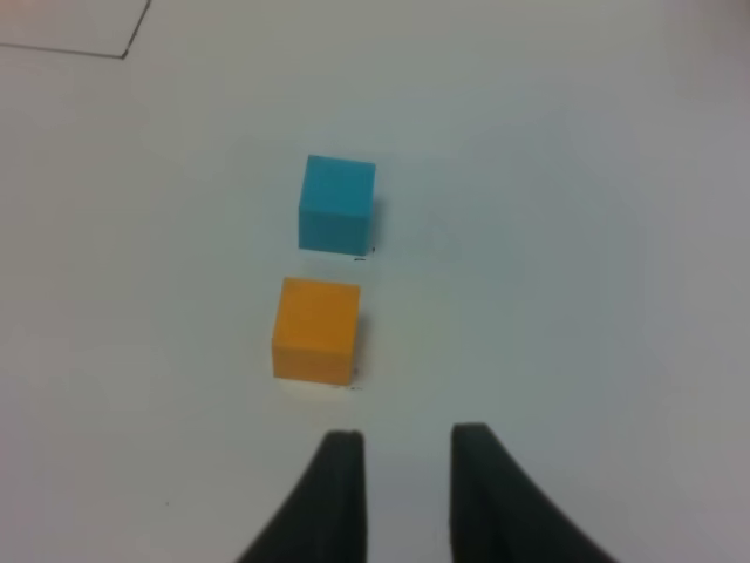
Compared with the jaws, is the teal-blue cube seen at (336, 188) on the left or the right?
left
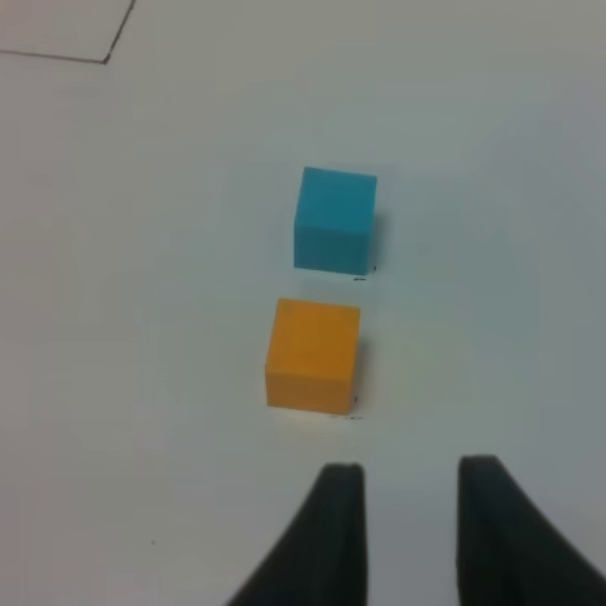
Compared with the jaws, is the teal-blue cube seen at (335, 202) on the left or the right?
left
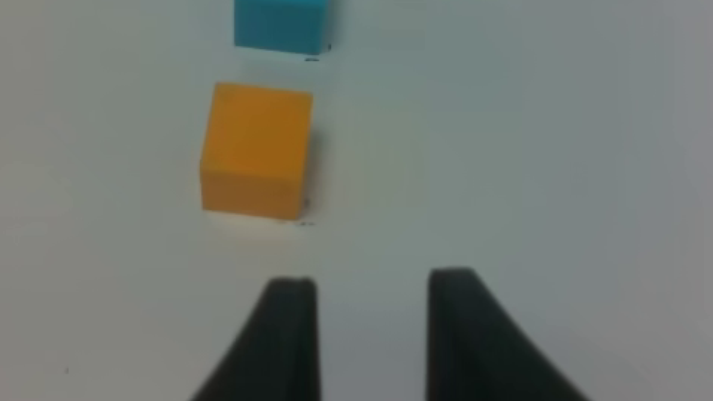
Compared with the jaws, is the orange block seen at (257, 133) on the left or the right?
left
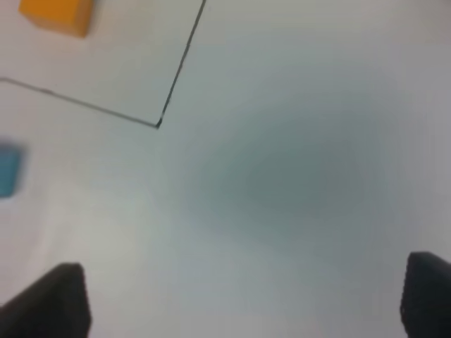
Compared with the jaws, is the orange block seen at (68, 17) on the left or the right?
left
